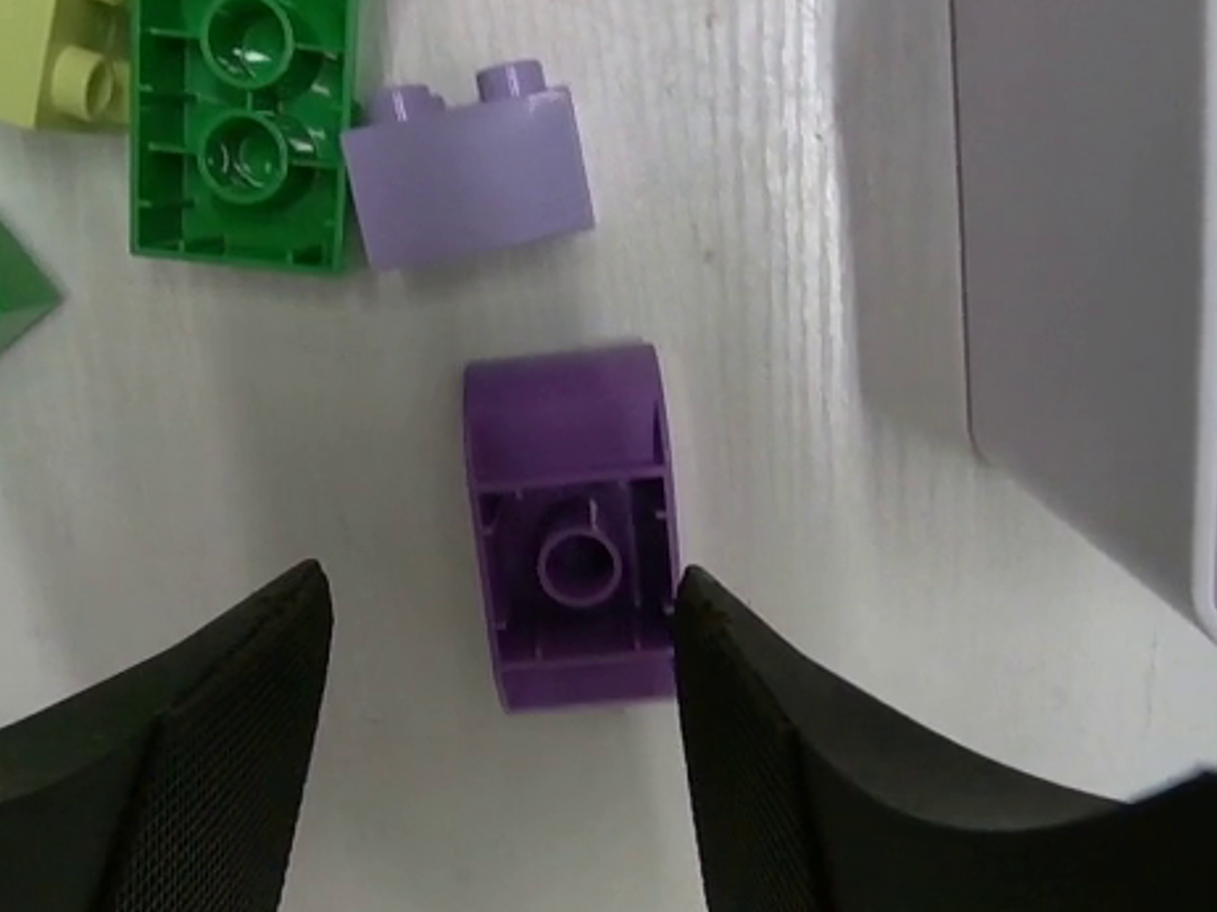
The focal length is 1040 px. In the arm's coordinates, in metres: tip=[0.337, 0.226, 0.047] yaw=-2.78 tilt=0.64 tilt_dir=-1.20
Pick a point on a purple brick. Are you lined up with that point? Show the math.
Purple brick: at (567, 433)
Going straight down, the gripper lands at: (502, 556)
Offset right in the image ≈ 0.010 m
Offset up in the image ≈ 0.020 m
Image right, in the arm's axes = (cos(yaw), sin(yaw)) = (cos(-2.78), sin(-2.78)) = (-0.935, -0.354)
Image up, in the arm's axes = (-sin(yaw), cos(yaw)) = (0.354, -0.935)
Move = offset right × image right + offset up × image up = 0.010 × (-0.935, -0.354) + 0.020 × (0.354, -0.935) = (-0.002, -0.022) m
New position = tip + move = (0.337, 0.226) + (-0.002, -0.022) = (0.335, 0.204) m
Distance to move = √((-0.002)² + (-0.022)²) = 0.022 m
Lined up (within 0.02 m)? 0.022 ≥ 0.02, so no
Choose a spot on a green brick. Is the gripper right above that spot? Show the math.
Green brick: at (251, 38)
Going straight down, the gripper lands at: (502, 556)
Offset right in the image ≈ -0.037 m
Offset up in the image ≈ 0.078 m
Image right, in the arm's axes = (cos(yaw), sin(yaw)) = (cos(-2.78), sin(-2.78)) = (-0.935, -0.354)
Image up, in the arm's axes = (-sin(yaw), cos(yaw)) = (0.354, -0.935)
Move = offset right × image right + offset up × image up = -0.037 × (-0.935, -0.354) + 0.078 × (0.354, -0.935) = (0.062, -0.060) m
New position = tip + move = (0.337, 0.226) + (0.062, -0.060) = (0.399, 0.166) m
Distance to move = √(0.062² + (-0.060)²) = 0.086 m
Lined up (within 0.02 m)? 0.086 ≥ 0.02, so no
